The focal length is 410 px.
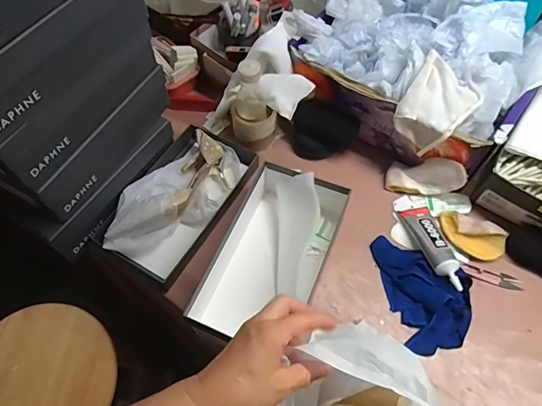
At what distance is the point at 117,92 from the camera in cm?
62.3

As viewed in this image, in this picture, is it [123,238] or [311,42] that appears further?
[311,42]

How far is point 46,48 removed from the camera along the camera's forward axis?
474 millimetres

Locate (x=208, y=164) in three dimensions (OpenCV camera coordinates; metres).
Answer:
(-0.119, -0.072, 0.763)

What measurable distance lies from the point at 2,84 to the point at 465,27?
0.72 m

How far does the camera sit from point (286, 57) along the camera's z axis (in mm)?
791

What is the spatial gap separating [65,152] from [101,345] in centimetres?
36.0

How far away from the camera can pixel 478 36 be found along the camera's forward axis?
0.74 m

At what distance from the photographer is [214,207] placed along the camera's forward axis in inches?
28.35

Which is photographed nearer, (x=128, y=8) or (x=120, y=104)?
(x=128, y=8)

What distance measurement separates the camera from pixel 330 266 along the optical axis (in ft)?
2.34

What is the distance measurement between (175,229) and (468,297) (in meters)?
0.50

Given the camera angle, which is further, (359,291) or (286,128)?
(286,128)

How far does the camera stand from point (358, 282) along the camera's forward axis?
69.2 cm

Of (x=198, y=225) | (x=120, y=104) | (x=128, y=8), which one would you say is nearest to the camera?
(x=128, y=8)

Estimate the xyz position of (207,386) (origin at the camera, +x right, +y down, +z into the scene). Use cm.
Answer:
(-5.2, 14.7, 32.9)

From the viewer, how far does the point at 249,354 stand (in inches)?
13.55

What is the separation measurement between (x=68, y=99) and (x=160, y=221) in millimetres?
241

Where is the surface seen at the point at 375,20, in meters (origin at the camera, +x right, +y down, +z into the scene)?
(0.199, -0.351, 0.801)

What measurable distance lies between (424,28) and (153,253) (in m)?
0.65

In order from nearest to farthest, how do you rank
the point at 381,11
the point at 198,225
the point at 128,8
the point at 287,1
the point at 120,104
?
the point at 128,8
the point at 120,104
the point at 198,225
the point at 381,11
the point at 287,1

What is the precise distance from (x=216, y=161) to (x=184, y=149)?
0.10 metres

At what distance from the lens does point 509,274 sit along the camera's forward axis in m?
0.70
